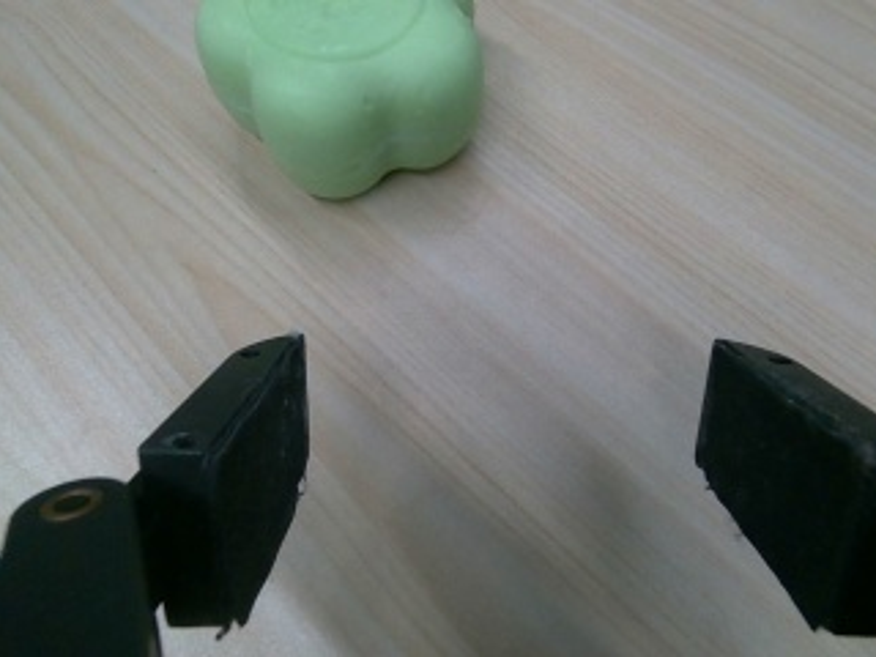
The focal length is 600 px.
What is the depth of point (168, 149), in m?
0.154
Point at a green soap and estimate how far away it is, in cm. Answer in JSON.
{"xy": [343, 75], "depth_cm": 12.0}
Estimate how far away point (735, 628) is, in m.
0.117
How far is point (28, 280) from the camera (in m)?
0.141
